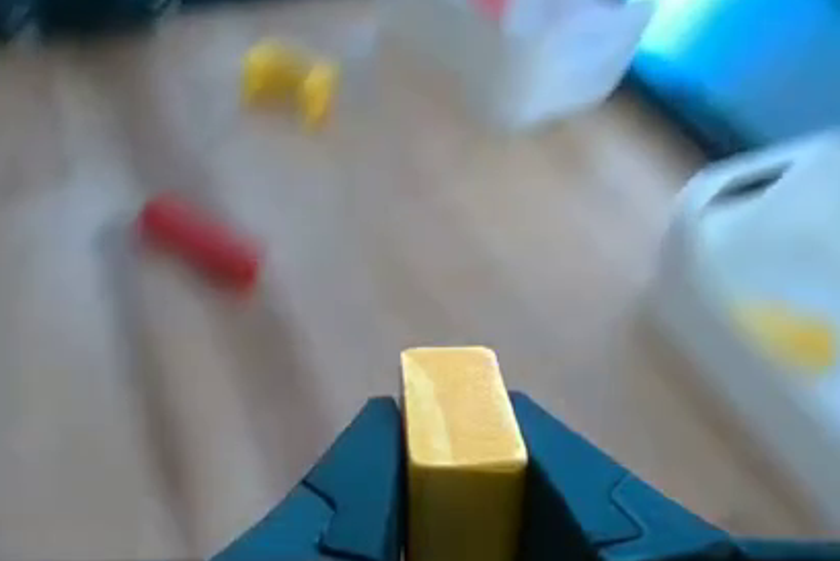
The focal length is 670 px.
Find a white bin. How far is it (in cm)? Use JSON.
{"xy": [822, 227], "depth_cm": 40.9}
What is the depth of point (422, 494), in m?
0.082
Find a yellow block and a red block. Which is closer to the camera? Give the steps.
Yellow block: pixel (461, 424), depth ≈ 8.8 cm
Red block: pixel (183, 229), depth ≈ 38.1 cm
Depths: 8.8 < 38.1
Closer to the camera: yellow block
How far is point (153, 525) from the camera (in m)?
0.290
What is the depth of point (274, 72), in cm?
47.2
